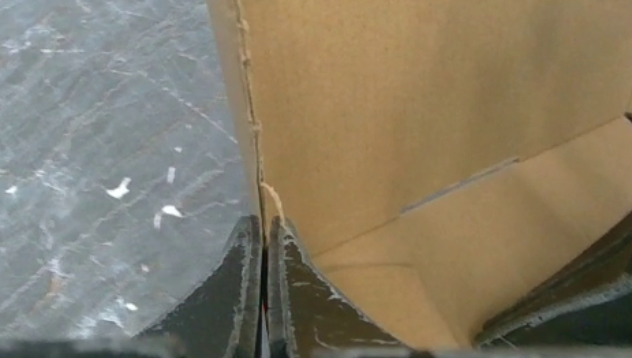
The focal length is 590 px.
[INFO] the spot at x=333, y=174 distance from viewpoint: 22 centimeters
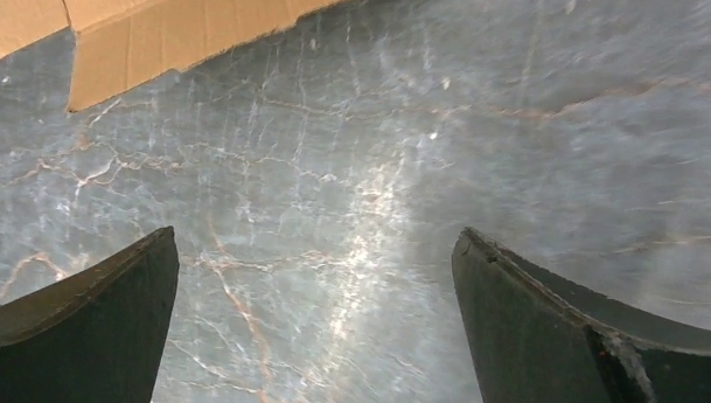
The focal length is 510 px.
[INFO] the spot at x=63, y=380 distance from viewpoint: 8 centimeters
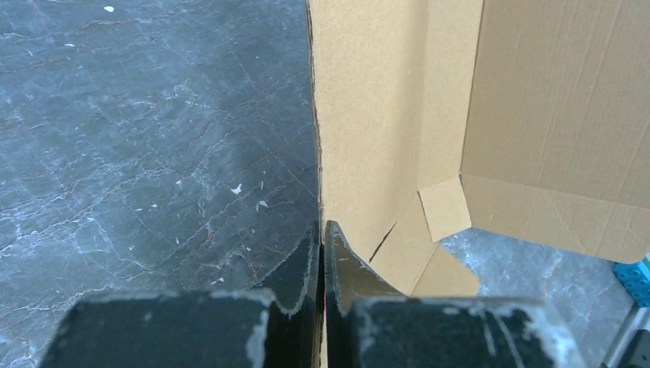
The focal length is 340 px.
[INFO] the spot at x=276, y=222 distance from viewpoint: 29 centimeters
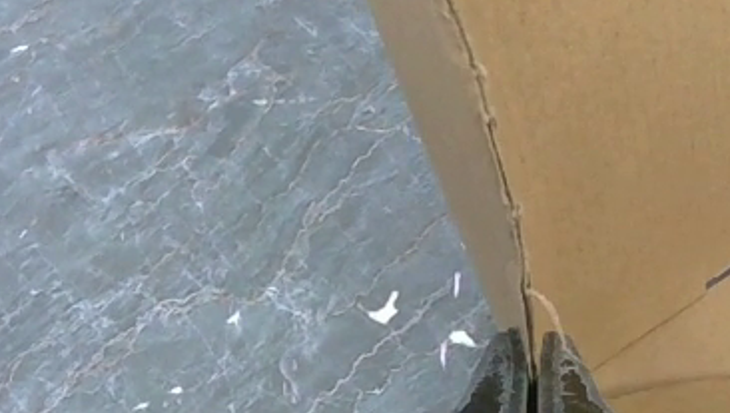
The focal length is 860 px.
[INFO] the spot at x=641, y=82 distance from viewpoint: 18 centimeters
